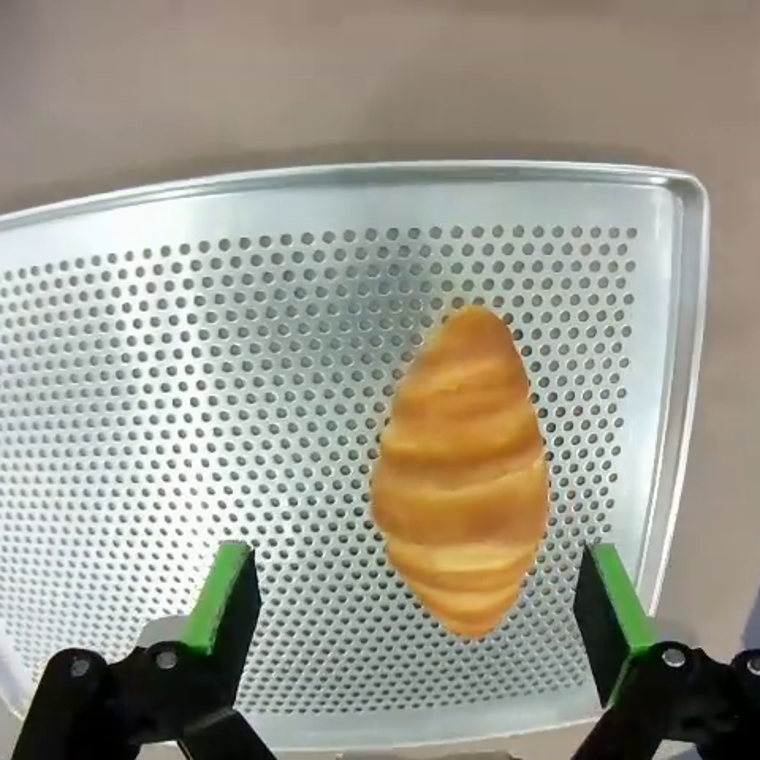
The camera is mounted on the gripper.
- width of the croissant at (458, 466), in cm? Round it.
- 7 cm.
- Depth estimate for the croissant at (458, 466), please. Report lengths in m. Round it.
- 0.20 m.
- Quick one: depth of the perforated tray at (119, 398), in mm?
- 226 mm.
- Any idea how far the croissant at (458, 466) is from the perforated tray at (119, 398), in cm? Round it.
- 15 cm.
